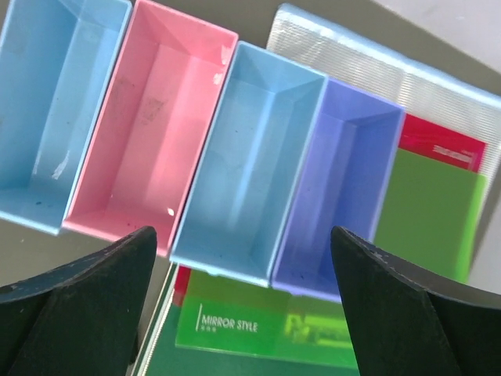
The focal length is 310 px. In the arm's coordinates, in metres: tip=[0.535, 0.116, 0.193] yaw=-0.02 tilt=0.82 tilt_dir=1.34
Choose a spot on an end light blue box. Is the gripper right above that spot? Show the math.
End light blue box: at (246, 180)
Spot straight below the gripper: (210, 199)
Gap right in the image: about 0.035 m
Gap up in the image: about 0.019 m
Image right, in the arm's axes = (cos(yaw), sin(yaw)) = (cos(-0.02), sin(-0.02)) = (1.000, -0.020)
Image up, in the arm's axes = (-sin(yaw), cos(yaw)) = (0.020, 1.000)
Move = gap right * image right + gap up * image up = 0.035 * (1.000, -0.020) + 0.019 * (0.020, 1.000) = (0.035, 0.018) m
Goal = tip + move = (0.535, 0.116) + (0.035, 0.018) = (0.570, 0.134) m
Length of the move = sqrt(0.035^2 + 0.018^2) = 0.039 m
Lined up (within 0.02 m)? 0.039 >= 0.02, so no
